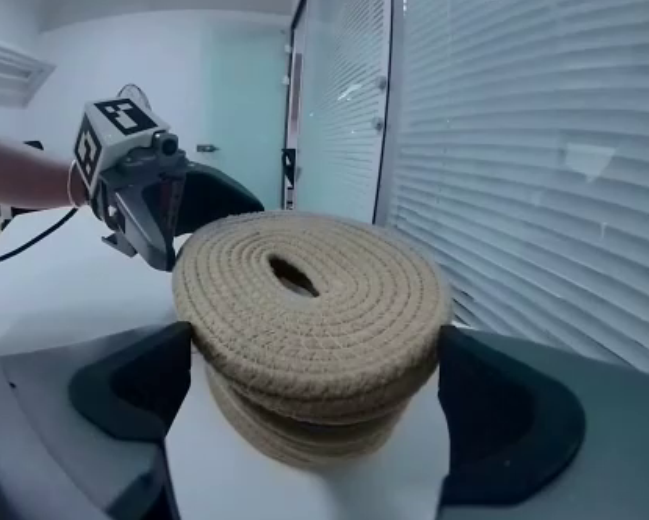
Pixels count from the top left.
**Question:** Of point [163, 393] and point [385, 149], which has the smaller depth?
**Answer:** point [163, 393]

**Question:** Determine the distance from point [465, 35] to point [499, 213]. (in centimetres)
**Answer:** ~26.8 centimetres

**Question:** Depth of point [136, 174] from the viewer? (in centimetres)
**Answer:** ~17.5 centimetres

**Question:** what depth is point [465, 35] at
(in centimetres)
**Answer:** ~22.6 centimetres

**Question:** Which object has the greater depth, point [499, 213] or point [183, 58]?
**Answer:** point [183, 58]

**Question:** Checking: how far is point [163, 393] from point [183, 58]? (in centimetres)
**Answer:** ~255.7 centimetres

